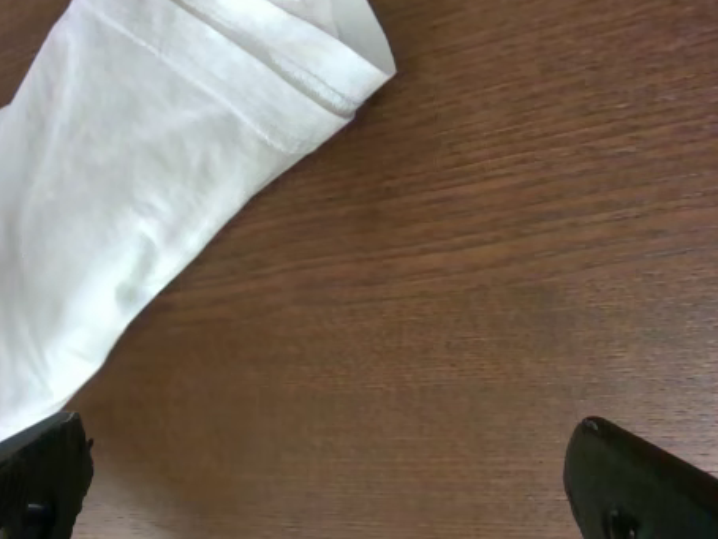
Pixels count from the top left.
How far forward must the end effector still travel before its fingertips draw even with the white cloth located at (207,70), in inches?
5.2
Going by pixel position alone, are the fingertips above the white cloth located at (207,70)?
no
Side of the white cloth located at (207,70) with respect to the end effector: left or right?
left
